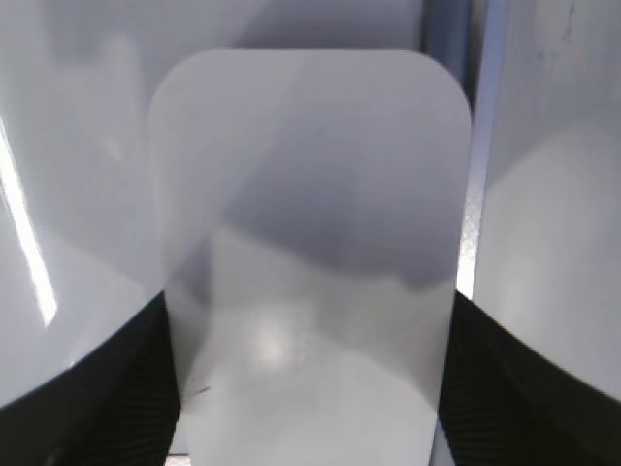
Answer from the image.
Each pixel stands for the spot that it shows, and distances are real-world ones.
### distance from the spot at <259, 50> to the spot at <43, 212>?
8.5 cm

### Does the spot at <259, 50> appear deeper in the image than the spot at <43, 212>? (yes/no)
no

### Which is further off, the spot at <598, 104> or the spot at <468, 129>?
the spot at <598, 104>

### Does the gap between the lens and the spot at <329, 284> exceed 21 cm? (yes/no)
no

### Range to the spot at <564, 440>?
6.1 cm

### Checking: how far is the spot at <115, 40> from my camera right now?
11.5 cm

